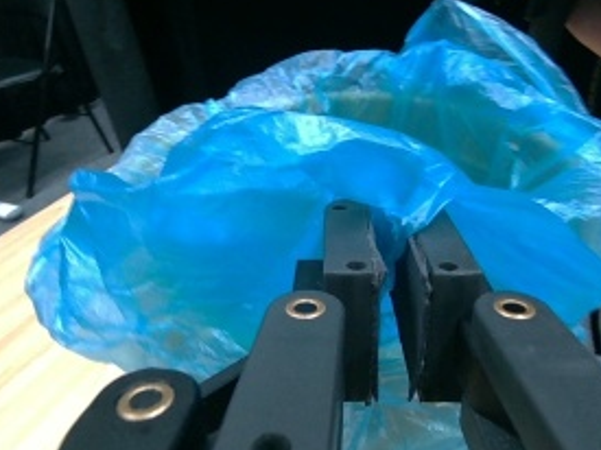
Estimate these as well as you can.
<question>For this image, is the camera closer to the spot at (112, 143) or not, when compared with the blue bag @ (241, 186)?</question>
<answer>no</answer>
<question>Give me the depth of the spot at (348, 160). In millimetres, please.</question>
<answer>110 millimetres, roughly.</answer>
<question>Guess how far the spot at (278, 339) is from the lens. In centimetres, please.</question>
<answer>6.7 centimetres, roughly.</answer>
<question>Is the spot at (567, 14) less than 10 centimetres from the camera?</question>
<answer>no</answer>
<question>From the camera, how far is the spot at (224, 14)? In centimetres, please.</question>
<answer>It's about 165.4 centimetres away.</answer>
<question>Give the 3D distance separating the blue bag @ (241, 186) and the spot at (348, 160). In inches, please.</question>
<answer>1.1 inches</answer>
